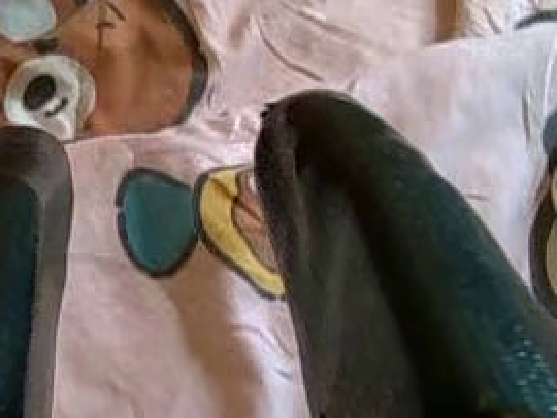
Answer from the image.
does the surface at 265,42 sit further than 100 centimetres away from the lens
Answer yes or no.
no
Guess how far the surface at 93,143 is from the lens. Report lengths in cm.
roughly 38 centimetres
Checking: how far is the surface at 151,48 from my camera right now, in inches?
roughly 18 inches
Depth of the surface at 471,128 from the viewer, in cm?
roughly 42 centimetres
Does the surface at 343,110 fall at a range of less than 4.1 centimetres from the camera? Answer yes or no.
no
